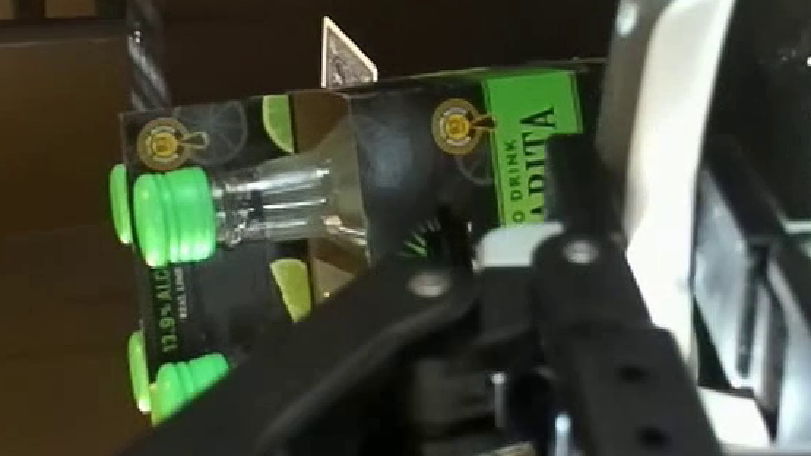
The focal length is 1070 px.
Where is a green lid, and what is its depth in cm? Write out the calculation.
Position in the image: (174, 212)
Edge pixels: (165, 172), (182, 261)
Size in pixels = sqrt((182 - 165)^2 + (261 - 172)^2) = 91 px
Real size: about 2.5 cm
Depth = focal length * real size / size in pixels = 1070 * 2.5 / 91 = 29.4 cm
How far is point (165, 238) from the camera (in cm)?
29.1
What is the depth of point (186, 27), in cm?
103.6
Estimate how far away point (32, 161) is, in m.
2.64
